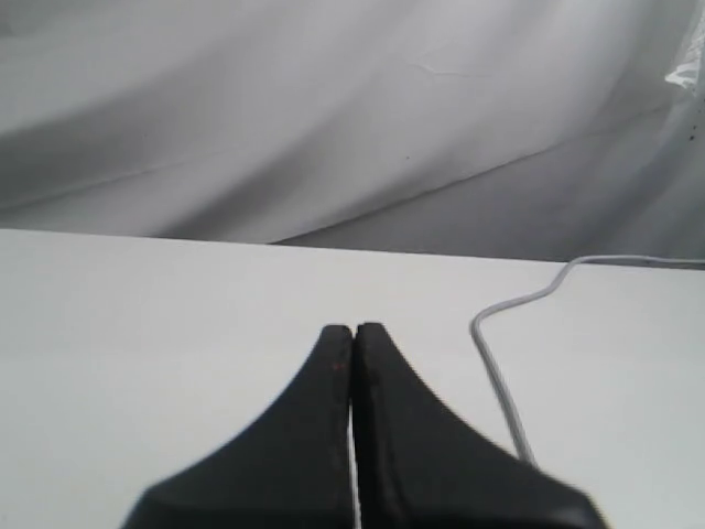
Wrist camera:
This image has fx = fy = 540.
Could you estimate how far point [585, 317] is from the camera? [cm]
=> 58.3 centimeters
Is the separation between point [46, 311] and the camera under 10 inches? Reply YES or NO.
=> NO
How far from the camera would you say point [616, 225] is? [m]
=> 0.962 meters
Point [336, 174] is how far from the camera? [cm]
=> 89.0 centimeters
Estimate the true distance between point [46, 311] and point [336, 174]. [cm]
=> 48.6 centimeters
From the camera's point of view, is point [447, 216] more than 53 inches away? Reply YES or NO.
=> NO
